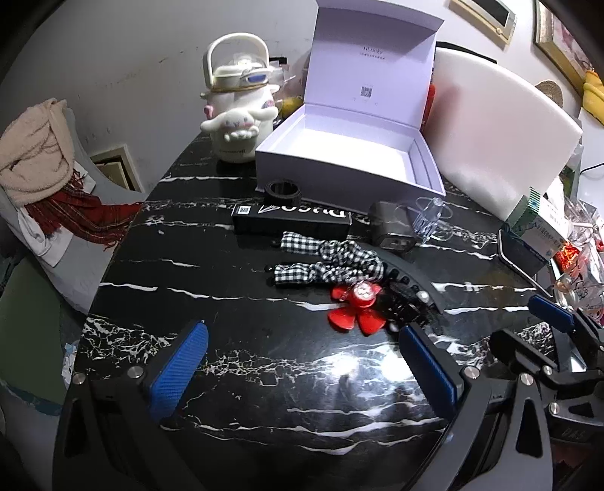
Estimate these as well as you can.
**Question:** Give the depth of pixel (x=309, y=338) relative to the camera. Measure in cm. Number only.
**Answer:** 17.7

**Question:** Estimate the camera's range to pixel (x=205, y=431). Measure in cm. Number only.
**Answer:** 12.3

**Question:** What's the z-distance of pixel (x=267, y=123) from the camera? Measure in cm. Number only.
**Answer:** 27.2

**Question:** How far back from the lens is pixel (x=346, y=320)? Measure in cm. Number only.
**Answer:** 18.0

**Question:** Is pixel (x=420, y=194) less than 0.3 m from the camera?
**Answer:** yes

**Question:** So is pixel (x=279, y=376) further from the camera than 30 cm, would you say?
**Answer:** no

